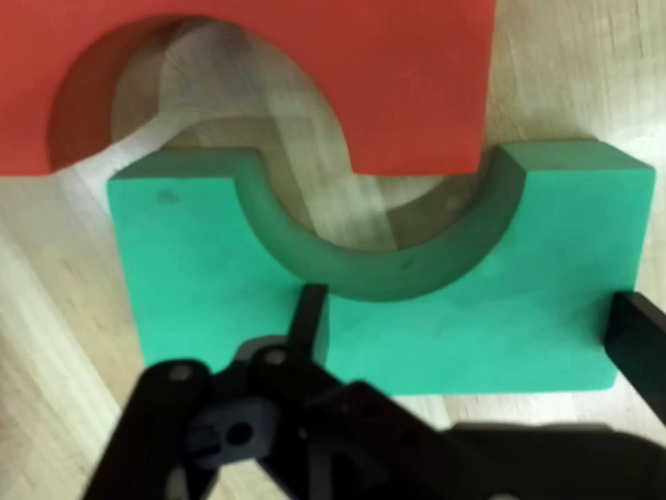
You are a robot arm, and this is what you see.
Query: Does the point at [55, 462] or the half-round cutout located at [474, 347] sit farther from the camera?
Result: point at [55, 462]
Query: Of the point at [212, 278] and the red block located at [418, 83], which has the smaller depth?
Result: red block located at [418, 83]
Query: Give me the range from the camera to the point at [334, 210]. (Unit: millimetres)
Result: 182
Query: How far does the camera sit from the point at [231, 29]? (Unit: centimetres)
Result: 16.1
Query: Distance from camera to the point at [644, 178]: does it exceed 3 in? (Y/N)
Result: Y.
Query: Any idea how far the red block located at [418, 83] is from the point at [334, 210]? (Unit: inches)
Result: 2.5
